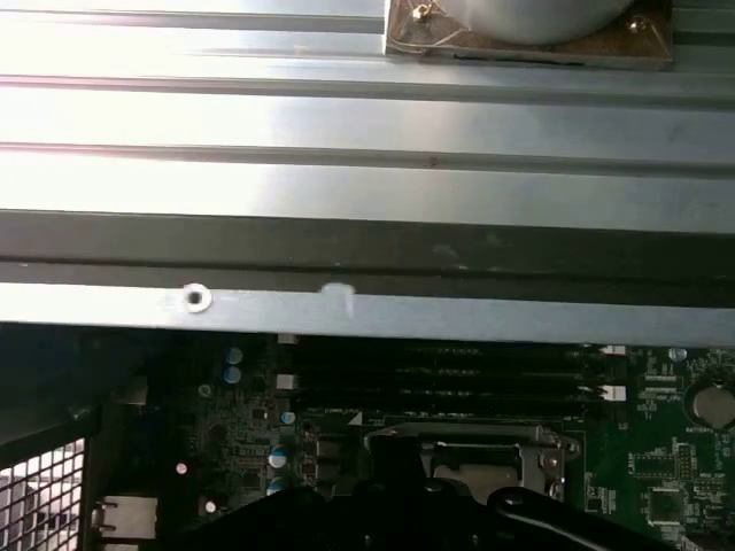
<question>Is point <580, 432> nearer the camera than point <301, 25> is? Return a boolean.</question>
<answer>True</answer>
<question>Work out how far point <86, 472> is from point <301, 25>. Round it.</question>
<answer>Roughly 10 inches in a straight line.</answer>
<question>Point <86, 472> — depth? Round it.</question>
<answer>The camera is 7 inches from point <86, 472>.</answer>
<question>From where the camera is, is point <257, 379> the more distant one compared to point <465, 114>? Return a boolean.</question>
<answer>False</answer>
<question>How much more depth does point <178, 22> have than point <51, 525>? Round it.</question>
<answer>It's 4 inches deeper.</answer>
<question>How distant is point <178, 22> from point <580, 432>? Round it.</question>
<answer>12 inches or so.</answer>
